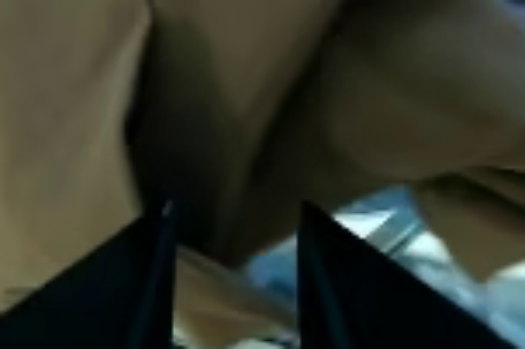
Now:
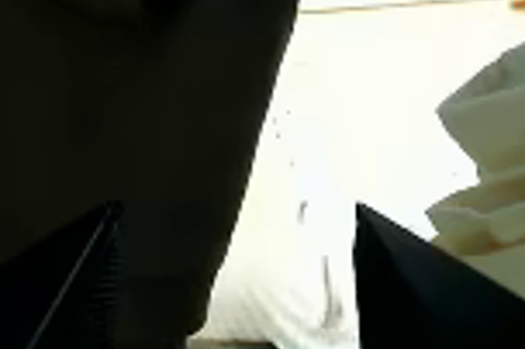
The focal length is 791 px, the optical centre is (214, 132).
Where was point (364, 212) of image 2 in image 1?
on the gripper
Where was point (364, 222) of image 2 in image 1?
on the gripper
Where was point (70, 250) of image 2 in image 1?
on the gripper
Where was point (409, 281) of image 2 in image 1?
on the gripper
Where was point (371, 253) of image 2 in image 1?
on the gripper
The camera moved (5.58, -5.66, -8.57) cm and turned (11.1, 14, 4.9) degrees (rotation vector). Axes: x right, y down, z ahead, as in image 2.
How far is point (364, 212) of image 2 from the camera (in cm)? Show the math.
Same point in image 1: it moves with the camera, so can't triangulate
Estimated depth ≈ 15.9 cm
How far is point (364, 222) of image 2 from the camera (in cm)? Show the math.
Same point in image 1: it moves with the camera, so can't triangulate
Estimated depth ≈ 15.5 cm
